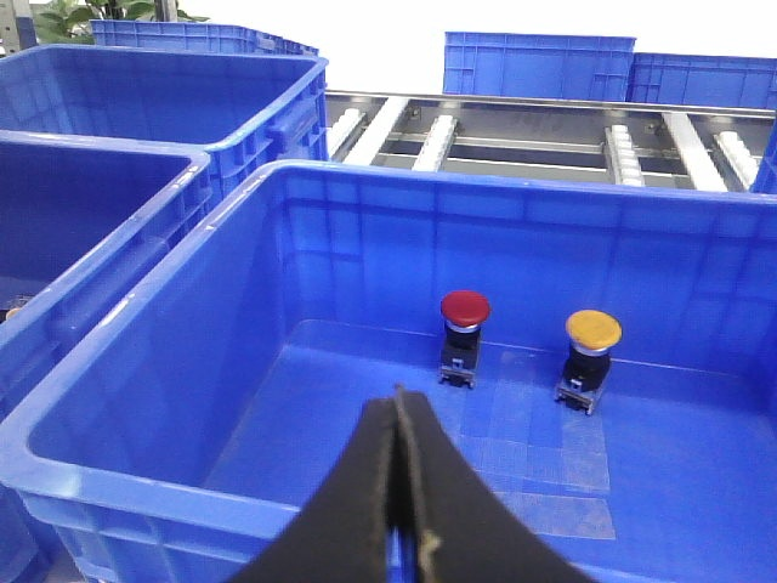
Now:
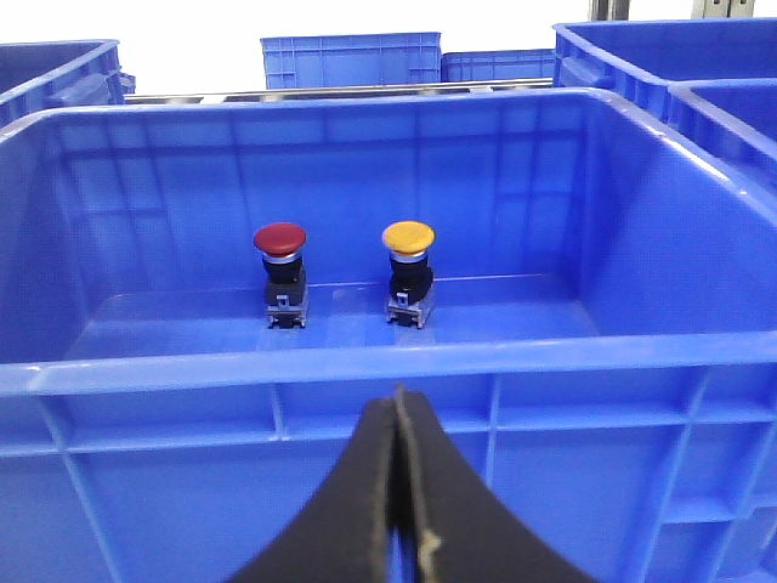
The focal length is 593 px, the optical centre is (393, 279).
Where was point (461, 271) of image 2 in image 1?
[638, 355]
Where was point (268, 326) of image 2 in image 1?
[439, 380]
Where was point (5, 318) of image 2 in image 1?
[230, 355]
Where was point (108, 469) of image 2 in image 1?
out of view
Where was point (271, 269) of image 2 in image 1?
[451, 334]
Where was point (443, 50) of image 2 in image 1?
[634, 53]
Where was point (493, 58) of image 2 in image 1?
[689, 63]
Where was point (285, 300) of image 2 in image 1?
[460, 363]
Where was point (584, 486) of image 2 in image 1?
out of view
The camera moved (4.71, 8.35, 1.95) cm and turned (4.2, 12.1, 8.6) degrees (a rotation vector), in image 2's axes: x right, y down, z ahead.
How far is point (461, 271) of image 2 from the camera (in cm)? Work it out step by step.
Same point in image 1: (638, 355)
Lens distortion: small
Corrected for the turn = (638, 355) rotated by (-4.2, -12.1, -8.6) degrees = (514, 367)
Shift in y = 367 - 271 = 96 px
Pixels from centre = 367 - 279 = 88 px
Depth = (focal length * move down - pixels from centre * move ahead) / shift = (593 * 8.35 - 88 * 1.95) / 96 = (4951.55 - 171.6) / 96 = 4779.95 / 96 = 49.8 cm
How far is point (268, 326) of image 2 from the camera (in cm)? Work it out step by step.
Same point in image 1: (439, 380)
Lens distortion: small
Corrected for the turn = (439, 380) rotated by (-4.2, -12.1, -8.6) degrees = (332, 427)
Shift in y = 427 - 326 = 101 px
Pixels from centre = 427 - 279 = 148 px
Depth = (focal length * move down - pixels from centre * move ahead) / shift = (593 * 8.35 - 148 * 1.95) / 101 = (4951.55 - 288.6) / 101 = 4662.95 / 101 = 46.2 cm
